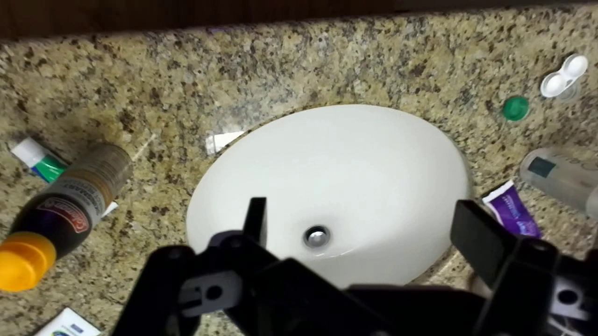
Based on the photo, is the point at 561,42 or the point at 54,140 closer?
the point at 54,140

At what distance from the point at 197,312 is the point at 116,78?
0.34 m

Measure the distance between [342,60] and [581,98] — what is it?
1.236 feet

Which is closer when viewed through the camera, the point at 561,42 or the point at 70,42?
the point at 70,42

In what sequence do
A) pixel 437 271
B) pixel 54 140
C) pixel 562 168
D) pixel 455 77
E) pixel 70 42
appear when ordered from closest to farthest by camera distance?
pixel 70 42, pixel 54 140, pixel 455 77, pixel 562 168, pixel 437 271

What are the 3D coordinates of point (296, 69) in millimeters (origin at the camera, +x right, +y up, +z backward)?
(-2, 119, -405)

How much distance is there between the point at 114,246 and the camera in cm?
44.6

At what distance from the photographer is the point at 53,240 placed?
0.25 meters

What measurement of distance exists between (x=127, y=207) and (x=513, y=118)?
54.2 centimetres

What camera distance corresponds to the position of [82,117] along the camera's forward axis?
1.256 ft

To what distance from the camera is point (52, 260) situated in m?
0.24

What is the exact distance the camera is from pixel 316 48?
0.40 meters

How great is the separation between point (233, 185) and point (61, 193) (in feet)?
0.65

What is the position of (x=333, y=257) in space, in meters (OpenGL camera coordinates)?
(0.053, -0.137, -0.532)

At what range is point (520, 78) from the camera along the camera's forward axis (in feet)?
1.55

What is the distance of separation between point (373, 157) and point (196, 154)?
0.23 metres

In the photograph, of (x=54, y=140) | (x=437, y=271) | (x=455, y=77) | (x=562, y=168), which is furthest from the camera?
(x=437, y=271)

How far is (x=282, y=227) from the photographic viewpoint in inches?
19.19

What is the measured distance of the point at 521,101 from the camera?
484 millimetres

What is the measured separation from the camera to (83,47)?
35.8 centimetres

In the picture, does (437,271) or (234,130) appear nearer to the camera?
(234,130)

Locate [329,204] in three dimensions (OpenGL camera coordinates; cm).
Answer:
(4.3, -5.0, -49.1)

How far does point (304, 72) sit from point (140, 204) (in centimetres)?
26.2
